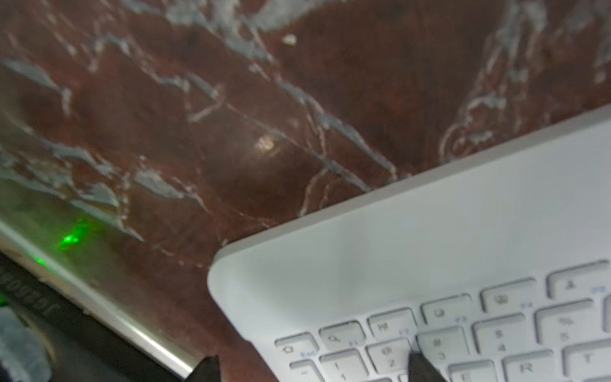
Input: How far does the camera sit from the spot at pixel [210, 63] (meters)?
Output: It's roughly 0.06 meters from the lens.
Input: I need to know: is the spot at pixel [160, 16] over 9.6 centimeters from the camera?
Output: No.
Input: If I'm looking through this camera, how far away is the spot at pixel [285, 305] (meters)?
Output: I'd estimate 0.08 meters.
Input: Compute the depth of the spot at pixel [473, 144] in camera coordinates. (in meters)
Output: That's 0.06 meters.
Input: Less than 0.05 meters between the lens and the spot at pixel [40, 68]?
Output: No.
